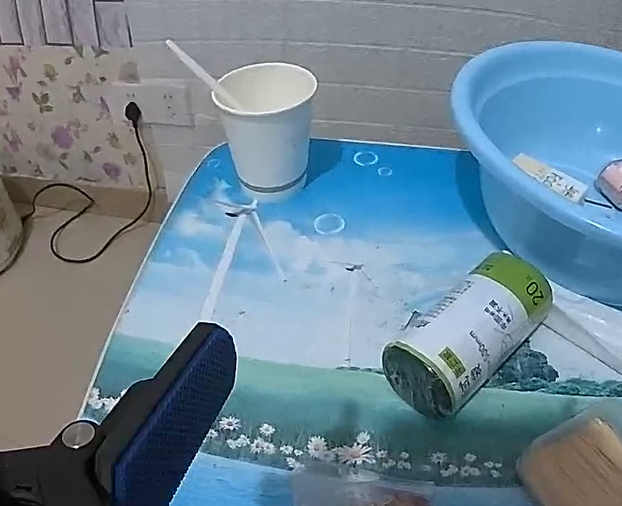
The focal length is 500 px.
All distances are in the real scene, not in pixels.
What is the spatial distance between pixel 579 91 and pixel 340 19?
0.462 meters

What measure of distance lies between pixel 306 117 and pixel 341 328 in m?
0.140

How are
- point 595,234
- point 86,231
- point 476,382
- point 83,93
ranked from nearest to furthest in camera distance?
point 595,234 < point 476,382 < point 83,93 < point 86,231

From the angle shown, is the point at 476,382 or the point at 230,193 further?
the point at 230,193

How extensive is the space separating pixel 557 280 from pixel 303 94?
214 mm

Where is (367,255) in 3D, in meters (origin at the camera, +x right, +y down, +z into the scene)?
(0.037, 0.002, 0.330)

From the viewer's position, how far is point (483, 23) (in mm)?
665

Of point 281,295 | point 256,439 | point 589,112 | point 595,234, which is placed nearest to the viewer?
point 595,234

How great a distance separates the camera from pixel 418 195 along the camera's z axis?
36.6cm

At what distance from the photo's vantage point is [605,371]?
25.0 cm

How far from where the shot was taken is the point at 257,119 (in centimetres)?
30.7

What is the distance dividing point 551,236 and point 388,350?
11.2 centimetres

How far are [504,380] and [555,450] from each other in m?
0.054

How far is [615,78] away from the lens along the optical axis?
344 mm

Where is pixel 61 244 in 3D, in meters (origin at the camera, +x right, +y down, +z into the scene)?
(-0.613, 0.001, 1.104)

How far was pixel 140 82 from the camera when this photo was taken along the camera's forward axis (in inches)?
34.29

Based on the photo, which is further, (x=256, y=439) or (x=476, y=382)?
(x=256, y=439)

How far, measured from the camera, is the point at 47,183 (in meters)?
1.128

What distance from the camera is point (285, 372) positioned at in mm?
273

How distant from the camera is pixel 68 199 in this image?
44.99 inches

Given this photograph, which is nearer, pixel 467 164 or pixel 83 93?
pixel 467 164

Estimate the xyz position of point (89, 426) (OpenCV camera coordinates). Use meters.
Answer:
(-0.041, 0.031, 0.080)

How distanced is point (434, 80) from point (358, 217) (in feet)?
1.659
